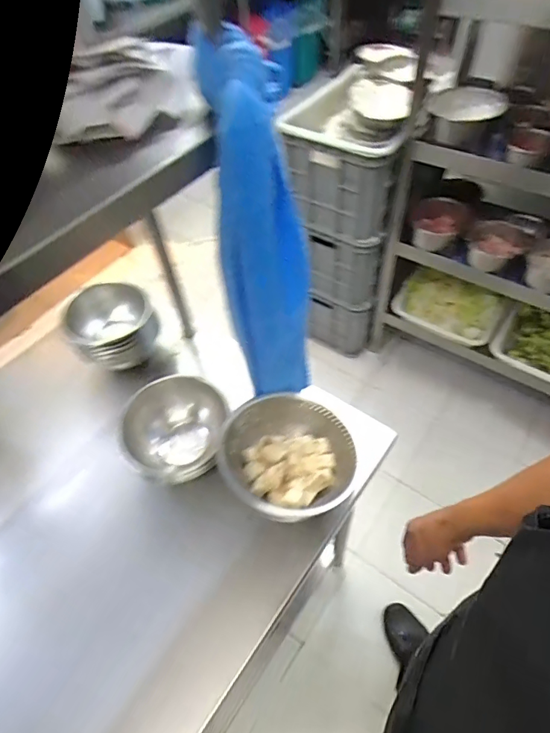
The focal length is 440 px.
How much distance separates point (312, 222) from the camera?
1.57m

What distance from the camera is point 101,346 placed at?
76.1 centimetres

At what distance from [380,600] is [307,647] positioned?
0.877 ft

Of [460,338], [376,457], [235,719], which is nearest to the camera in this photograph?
[376,457]

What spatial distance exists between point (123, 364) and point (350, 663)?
113.3cm

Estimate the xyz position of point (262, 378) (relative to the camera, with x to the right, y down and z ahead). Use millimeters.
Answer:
(-19, 18, 655)

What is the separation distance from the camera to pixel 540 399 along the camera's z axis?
1.81m

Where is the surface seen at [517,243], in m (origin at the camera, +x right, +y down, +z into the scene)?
(0.767, -0.388, 1.396)

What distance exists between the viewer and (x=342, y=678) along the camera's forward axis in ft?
4.24

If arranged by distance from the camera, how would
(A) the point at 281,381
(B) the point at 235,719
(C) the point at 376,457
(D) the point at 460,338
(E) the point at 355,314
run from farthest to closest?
(E) the point at 355,314, (D) the point at 460,338, (B) the point at 235,719, (C) the point at 376,457, (A) the point at 281,381

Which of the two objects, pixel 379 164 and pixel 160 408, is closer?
pixel 160 408

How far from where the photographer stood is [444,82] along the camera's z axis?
135.9 cm

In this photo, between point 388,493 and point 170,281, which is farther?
point 388,493

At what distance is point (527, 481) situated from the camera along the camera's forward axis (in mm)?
497

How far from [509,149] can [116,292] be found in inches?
40.67

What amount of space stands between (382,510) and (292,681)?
24.51 inches

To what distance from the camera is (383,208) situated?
1505 mm

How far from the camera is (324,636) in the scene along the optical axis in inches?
53.07

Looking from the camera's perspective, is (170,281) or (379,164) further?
(379,164)

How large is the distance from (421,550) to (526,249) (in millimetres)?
1019

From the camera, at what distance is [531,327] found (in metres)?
1.62

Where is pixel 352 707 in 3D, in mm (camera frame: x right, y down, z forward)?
(219, 964, 1249)

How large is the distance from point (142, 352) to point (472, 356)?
50.18 inches
